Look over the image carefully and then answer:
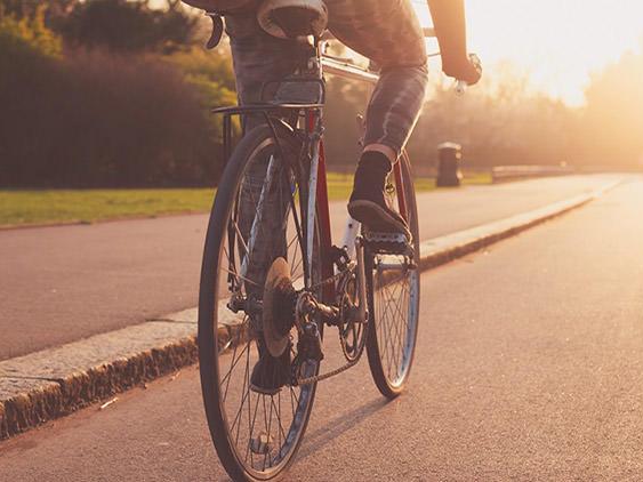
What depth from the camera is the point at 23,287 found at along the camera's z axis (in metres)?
7.26

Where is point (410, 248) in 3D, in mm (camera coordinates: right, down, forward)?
(294, 24, 3872)

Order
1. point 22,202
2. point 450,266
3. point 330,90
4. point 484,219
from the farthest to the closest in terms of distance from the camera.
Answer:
1. point 330,90
2. point 22,202
3. point 484,219
4. point 450,266

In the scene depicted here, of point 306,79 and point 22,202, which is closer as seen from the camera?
point 306,79

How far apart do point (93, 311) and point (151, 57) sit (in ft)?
103

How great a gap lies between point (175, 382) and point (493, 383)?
4.23 feet

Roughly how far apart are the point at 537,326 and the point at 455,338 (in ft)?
2.20

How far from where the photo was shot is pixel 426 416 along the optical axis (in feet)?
13.5

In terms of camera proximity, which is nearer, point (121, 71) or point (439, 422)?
point (439, 422)

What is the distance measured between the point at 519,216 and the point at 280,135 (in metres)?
13.3

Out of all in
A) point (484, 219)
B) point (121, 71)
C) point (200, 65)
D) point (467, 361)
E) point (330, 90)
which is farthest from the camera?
point (330, 90)

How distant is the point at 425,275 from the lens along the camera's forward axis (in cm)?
907

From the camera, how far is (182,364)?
5.05 metres

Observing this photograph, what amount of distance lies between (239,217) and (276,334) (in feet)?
1.17

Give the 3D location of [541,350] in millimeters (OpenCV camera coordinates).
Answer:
(1043, 516, 5541)

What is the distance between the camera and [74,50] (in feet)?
118

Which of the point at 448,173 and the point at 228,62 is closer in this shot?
the point at 448,173

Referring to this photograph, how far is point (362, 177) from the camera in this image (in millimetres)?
3580

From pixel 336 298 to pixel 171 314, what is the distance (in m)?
2.36

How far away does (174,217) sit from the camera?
15.1m

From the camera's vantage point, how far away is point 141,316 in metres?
6.02

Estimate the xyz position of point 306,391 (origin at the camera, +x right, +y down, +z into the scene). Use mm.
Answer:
(-44, 449, 3518)

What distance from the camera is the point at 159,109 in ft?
104
